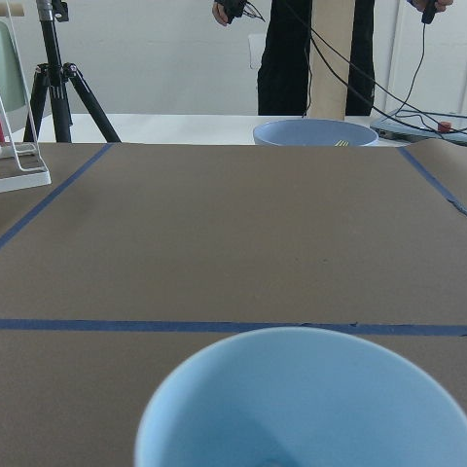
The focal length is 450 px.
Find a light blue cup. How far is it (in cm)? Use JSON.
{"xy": [277, 396], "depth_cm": 14.2}
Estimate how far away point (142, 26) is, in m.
2.230
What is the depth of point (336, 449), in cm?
14.0
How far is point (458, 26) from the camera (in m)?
2.277
